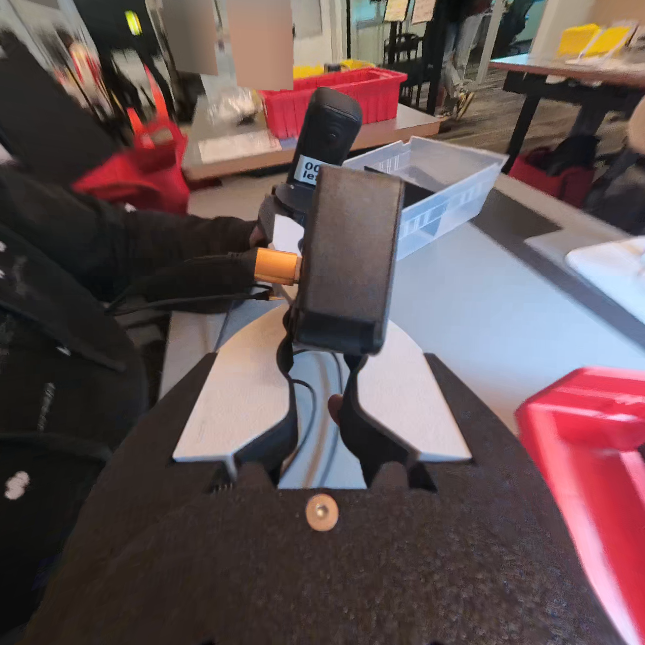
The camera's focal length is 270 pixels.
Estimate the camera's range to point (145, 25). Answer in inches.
134.4 inches
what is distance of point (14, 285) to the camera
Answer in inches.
9.7 inches
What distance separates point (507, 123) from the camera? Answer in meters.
3.119 meters
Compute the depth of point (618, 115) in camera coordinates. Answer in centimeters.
257.5 centimeters
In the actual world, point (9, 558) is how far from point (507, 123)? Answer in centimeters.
448.9 centimeters
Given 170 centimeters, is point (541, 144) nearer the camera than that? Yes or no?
No
